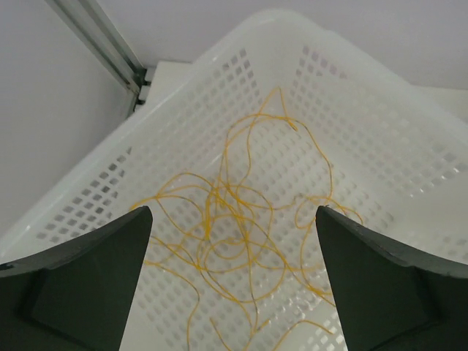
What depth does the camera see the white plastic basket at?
Roughly 9.9 inches from the viewpoint.

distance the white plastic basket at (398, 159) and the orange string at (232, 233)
Roughly 6.8 inches in a straight line.

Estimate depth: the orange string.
The orange string sits about 11.9 inches away.

